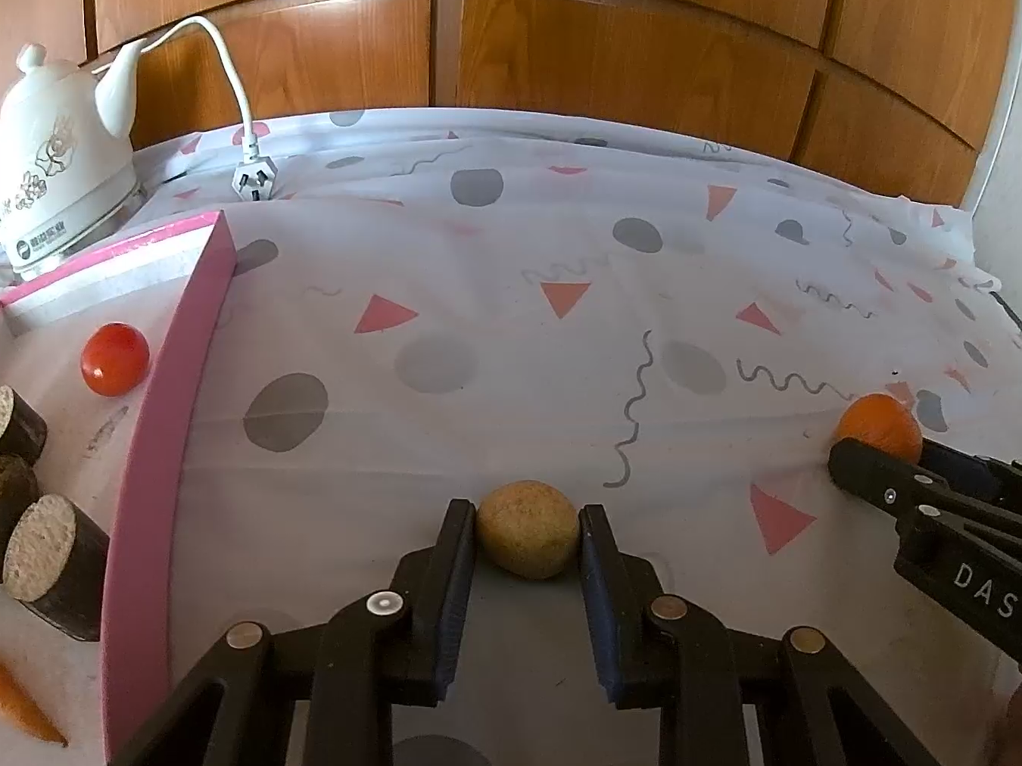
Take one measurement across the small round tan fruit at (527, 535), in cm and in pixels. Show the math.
True size ≈ 2.5 cm
Edge pixels: (527, 480), (527, 580)
Size in the image = 580 - 480 = 100 px
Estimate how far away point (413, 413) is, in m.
0.147
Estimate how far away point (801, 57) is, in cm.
32.2
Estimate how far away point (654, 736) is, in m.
0.083
